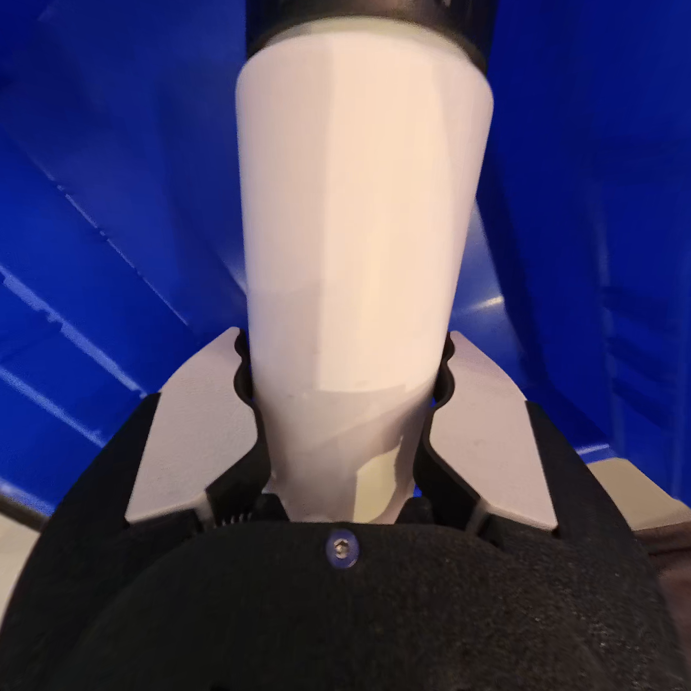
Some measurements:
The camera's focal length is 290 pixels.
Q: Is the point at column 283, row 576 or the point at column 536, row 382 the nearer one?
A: The point at column 283, row 576.
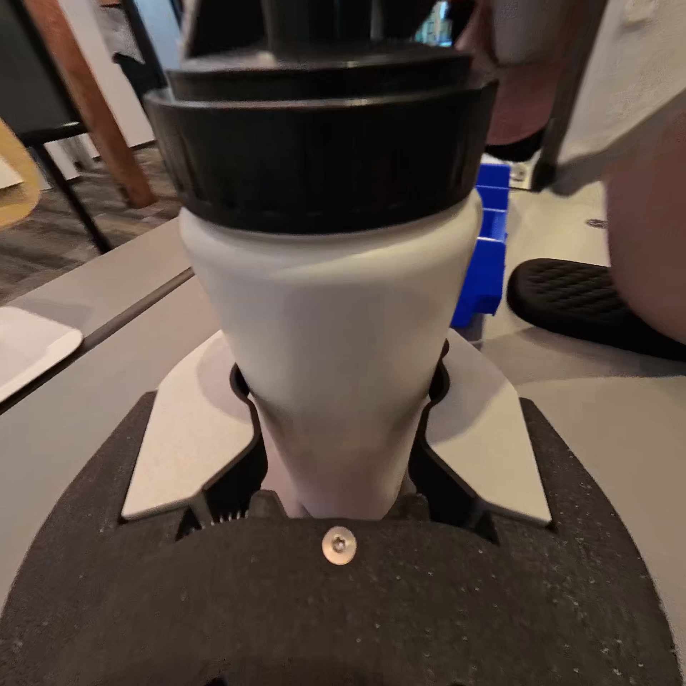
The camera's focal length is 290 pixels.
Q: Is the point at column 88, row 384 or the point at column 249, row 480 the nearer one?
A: The point at column 249, row 480.
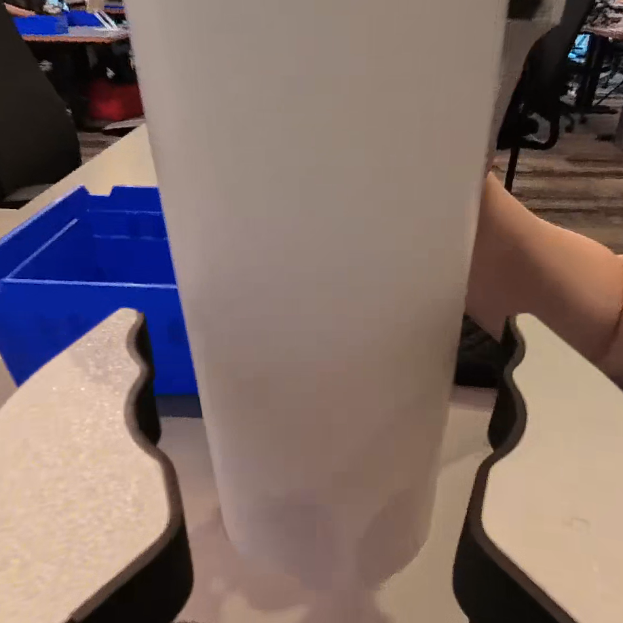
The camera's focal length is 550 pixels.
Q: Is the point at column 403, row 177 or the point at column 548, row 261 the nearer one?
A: The point at column 403, row 177.
